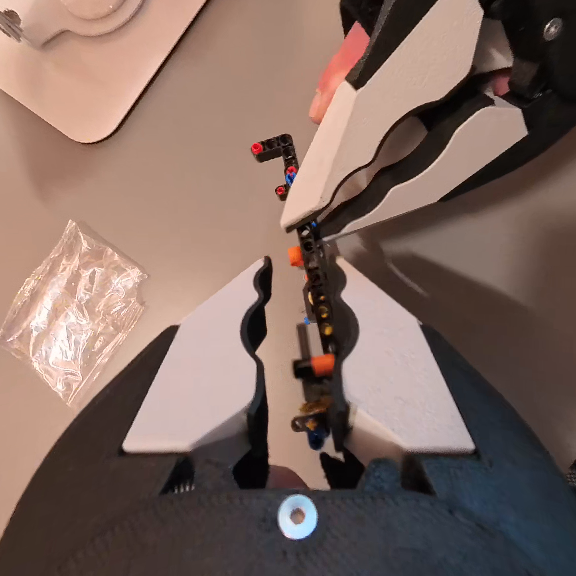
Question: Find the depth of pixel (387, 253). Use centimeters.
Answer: 21.8 cm

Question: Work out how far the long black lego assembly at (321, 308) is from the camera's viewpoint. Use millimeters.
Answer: 144 mm

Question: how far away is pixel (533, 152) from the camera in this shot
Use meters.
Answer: 0.132 m

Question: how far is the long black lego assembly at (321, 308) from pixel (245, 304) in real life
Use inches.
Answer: 2.0 in

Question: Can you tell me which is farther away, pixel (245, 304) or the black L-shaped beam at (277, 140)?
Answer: the black L-shaped beam at (277, 140)

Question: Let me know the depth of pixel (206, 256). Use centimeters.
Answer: 23.9 cm

